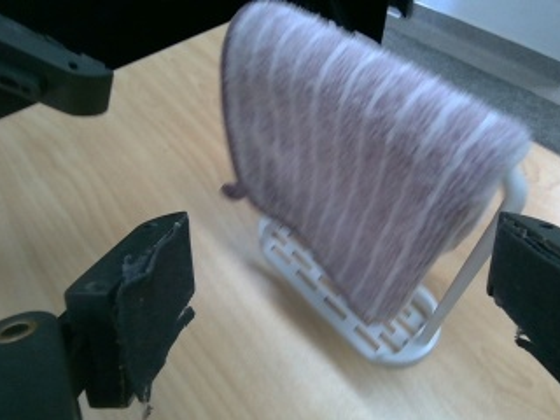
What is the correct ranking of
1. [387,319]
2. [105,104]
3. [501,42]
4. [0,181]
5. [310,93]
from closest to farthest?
[105,104] → [310,93] → [387,319] → [0,181] → [501,42]

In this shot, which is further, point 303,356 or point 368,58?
point 303,356

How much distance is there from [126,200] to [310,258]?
18.8cm

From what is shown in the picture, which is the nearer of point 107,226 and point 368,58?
point 368,58

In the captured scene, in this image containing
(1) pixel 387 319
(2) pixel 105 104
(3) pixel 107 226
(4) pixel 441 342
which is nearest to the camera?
(2) pixel 105 104

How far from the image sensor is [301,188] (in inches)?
8.09

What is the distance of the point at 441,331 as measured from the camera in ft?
0.886

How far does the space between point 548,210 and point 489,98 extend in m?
1.206

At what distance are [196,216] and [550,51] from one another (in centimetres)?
156.1

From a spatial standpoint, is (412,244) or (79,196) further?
(79,196)

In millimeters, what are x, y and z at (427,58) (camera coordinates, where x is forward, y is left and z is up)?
(1505, -603, 617)

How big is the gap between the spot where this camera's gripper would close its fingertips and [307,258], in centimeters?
20.6

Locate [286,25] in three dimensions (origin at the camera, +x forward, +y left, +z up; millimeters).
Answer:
(171, -3, 83)

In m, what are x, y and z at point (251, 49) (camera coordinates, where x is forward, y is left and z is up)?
(0.181, 0.013, 0.076)

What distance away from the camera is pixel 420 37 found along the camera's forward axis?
1.598 meters

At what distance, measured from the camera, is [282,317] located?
0.289 m

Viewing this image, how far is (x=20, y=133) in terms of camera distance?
0.450 metres

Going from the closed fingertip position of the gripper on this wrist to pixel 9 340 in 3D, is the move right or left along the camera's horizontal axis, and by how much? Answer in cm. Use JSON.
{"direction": "left", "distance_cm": 5.7}

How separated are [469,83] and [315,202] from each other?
146.4 cm

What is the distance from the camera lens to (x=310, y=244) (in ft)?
0.743

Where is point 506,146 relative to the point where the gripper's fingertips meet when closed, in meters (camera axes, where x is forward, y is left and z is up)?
(0.006, -0.056, 0.027)

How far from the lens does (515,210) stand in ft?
0.421

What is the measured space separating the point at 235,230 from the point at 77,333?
0.909ft

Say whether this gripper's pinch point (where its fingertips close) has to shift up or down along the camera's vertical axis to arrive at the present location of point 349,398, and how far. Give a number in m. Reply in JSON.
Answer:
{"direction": "down", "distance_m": 0.119}

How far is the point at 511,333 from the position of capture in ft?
0.866

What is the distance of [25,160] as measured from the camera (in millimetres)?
422

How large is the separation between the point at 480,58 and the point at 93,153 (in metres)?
1.564
